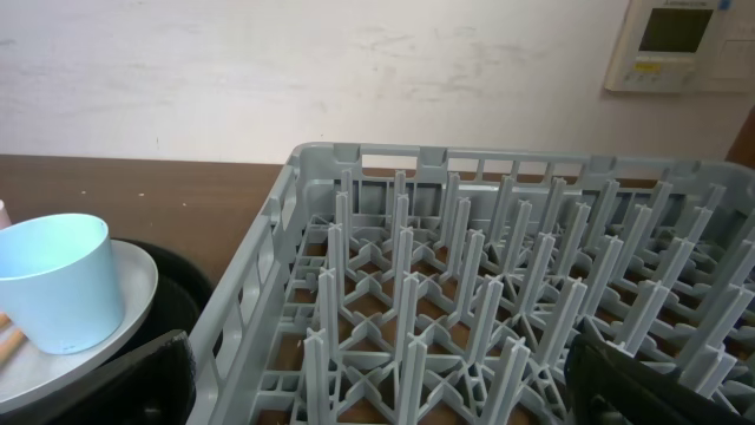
Prompt: Sweeping your eyes across from the left edge, would the blue cup be seen before or after the midpoint?
a) before b) after
Response: a

Prompt: Looking at a transparency of this image from the side where it reads correctly, is the blue cup to the right or left?
a) right b) left
Response: b

